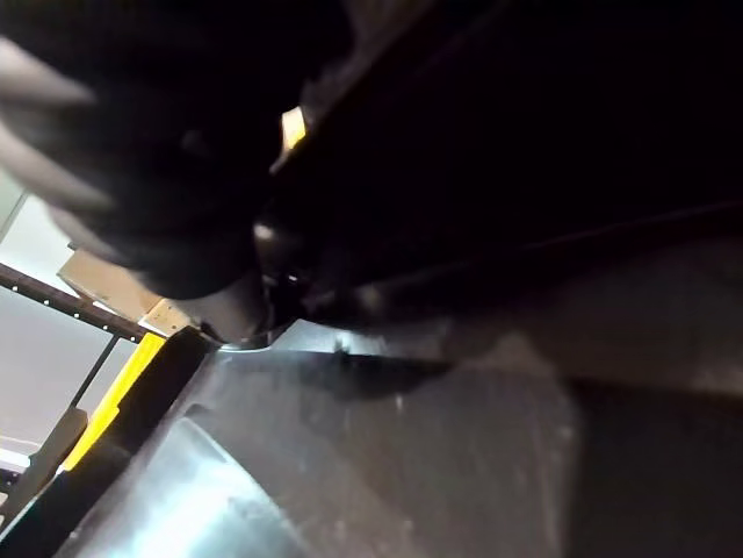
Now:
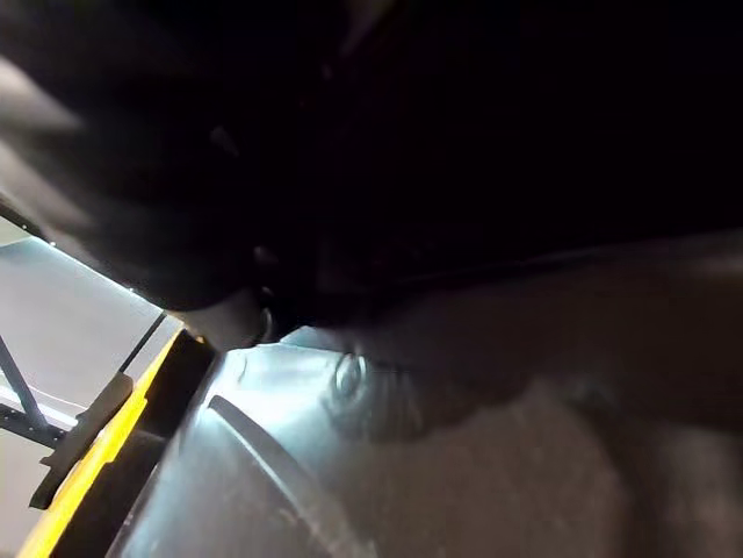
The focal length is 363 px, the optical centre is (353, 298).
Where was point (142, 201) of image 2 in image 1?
on the gripper
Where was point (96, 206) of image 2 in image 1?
on the gripper
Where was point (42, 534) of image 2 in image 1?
out of view
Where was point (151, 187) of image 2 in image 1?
on the gripper
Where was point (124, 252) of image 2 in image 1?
on the gripper
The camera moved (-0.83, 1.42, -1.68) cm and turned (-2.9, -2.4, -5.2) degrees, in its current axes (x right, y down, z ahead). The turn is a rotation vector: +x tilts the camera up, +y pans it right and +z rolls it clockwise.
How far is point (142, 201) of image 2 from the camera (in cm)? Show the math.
Same point in image 1: it moves with the camera, so can't triangulate
Depth ≈ 6.5 cm
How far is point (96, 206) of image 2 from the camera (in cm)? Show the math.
Same point in image 1: it moves with the camera, so can't triangulate
Depth ≈ 6.4 cm
